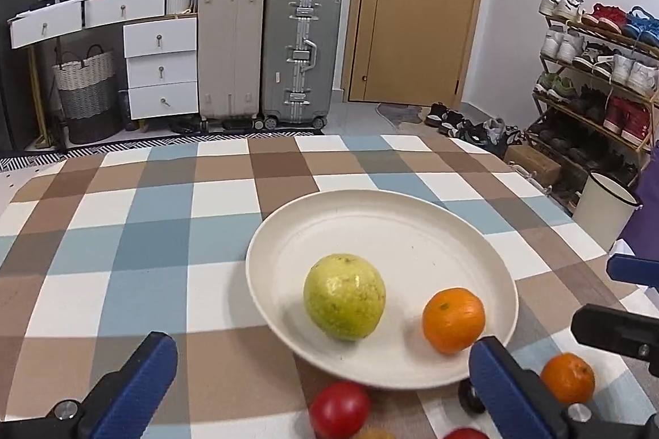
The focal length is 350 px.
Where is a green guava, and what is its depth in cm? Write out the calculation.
Position in the image: (343, 297)
Edge pixels: (303, 283), (384, 310)
Span in pixels = √((384 − 303)² + (310 − 283)²) = 85 px
True span ≈ 5.8 cm
Distance = focal length × true span / span in pixels = 350 × 5.8 / 85 = 23.9 cm
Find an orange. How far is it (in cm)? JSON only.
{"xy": [453, 319], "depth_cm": 23.4}
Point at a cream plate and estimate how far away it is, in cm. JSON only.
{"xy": [404, 231], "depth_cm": 35.9}
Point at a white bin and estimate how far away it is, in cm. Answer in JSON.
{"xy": [605, 204], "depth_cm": 109.8}
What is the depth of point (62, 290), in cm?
24.8
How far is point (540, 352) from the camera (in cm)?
24.8
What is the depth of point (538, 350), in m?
0.251
